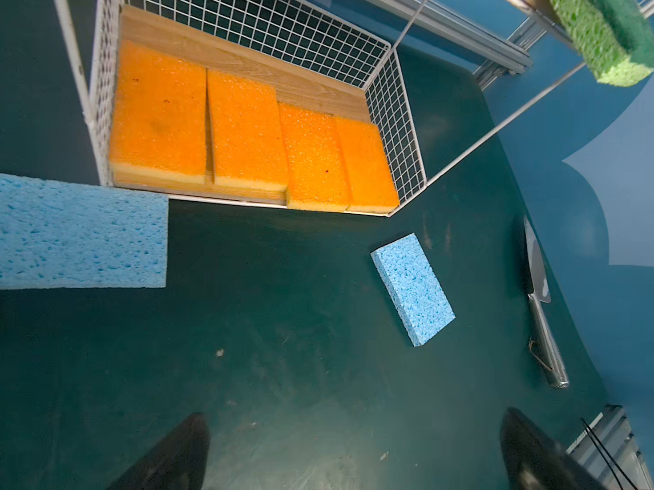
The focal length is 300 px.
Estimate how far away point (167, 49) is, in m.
0.300
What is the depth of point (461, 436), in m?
0.353
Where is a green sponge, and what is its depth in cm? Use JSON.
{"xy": [611, 31], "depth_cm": 14.5}
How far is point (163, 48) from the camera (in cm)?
29.9
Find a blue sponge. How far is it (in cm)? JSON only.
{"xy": [32, 233], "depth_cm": 20.2}
